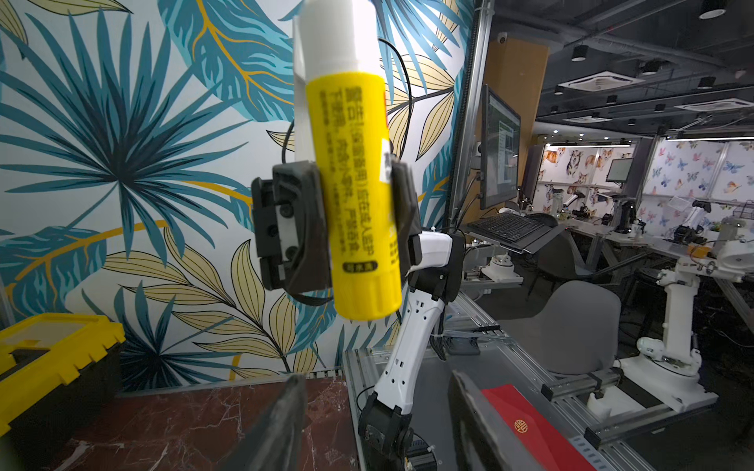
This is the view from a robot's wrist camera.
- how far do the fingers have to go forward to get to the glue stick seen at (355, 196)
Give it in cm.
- 1.0cm.
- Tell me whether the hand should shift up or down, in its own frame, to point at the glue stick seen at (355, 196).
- Up.
